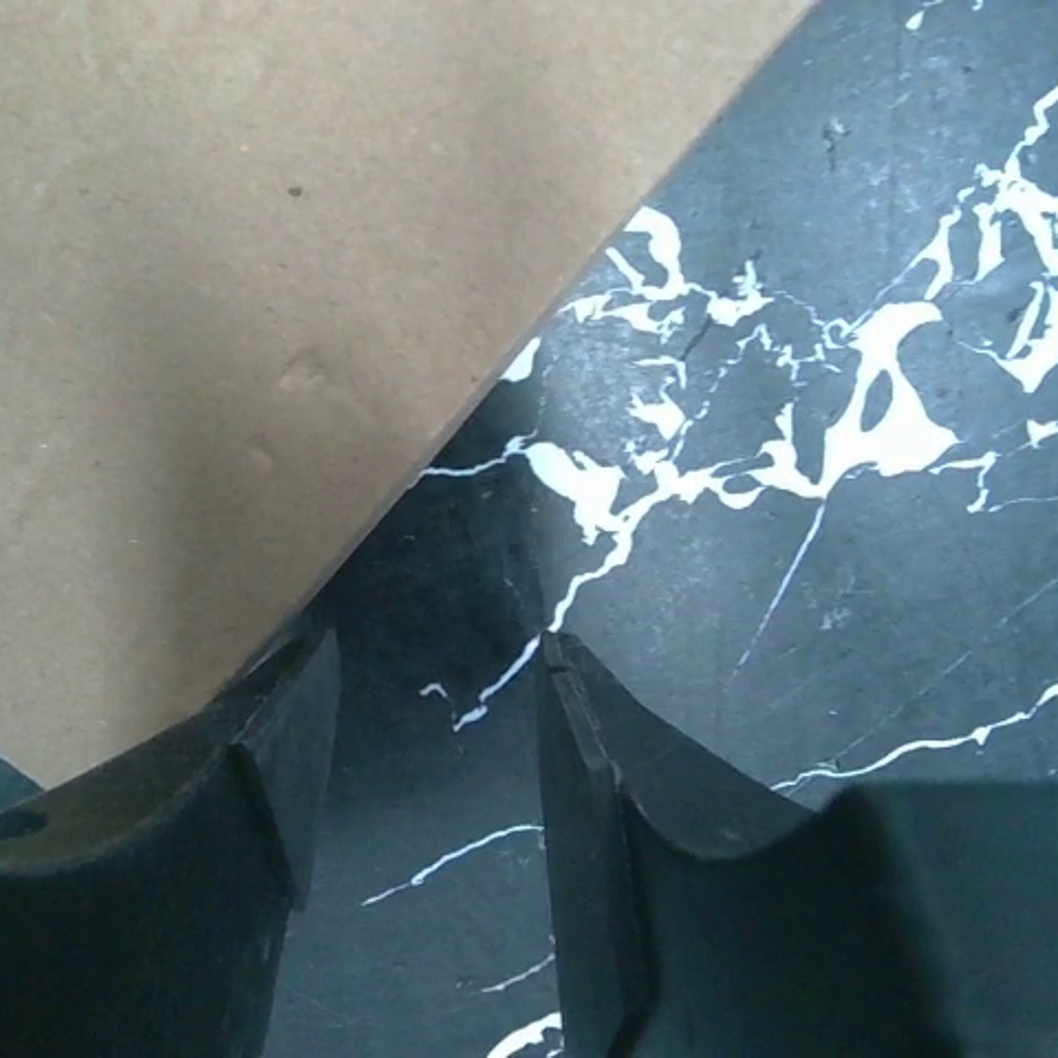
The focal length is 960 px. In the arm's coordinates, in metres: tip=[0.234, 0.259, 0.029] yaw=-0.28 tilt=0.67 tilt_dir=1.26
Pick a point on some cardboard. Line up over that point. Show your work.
Cardboard: at (47, 287)
Going straight down, the gripper lands at: (430, 627)
Offset right in the image ≈ -0.038 m
Offset up in the image ≈ 0.053 m
Image right, in the arm's axes = (cos(yaw), sin(yaw)) = (cos(-0.28), sin(-0.28)) = (0.961, -0.276)
Image up, in the arm's axes = (-sin(yaw), cos(yaw)) = (0.276, 0.961)
Move = offset right × image right + offset up × image up = -0.038 × (0.961, -0.276) + 0.053 × (0.276, 0.961) = (-0.022, 0.061) m
Target = tip + move = (0.234, 0.259) + (-0.022, 0.061) = (0.212, 0.320) m
Length of the move = √((-0.022)² + 0.061²) = 0.065 m
Lined up already (within 0.02 m)? 0.065 ≥ 0.02, so no
